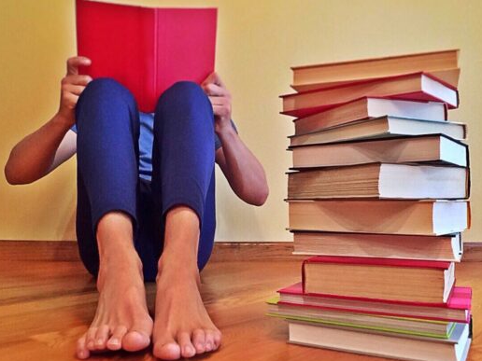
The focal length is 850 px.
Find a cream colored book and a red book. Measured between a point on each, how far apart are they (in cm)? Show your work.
Cream colored book: pixel (386, 343), depth ≈ 102.1 cm
Red book: pixel (385, 305), depth ≈ 101.3 cm
Difference across the image ≈ 4.7 cm
Depth difference = 102.1 − 101.3 = 0.8 cm
Total distance = √(difference across the image² + depth difference²) = √(4.7² + 0.8²) = 4.8 cm
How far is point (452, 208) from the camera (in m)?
1.045
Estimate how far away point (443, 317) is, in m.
0.981
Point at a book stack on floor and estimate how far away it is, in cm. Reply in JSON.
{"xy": [378, 210], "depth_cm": 102.1}
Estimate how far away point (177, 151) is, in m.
1.180
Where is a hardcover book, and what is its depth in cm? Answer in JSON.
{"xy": [379, 182], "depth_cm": 98.5}
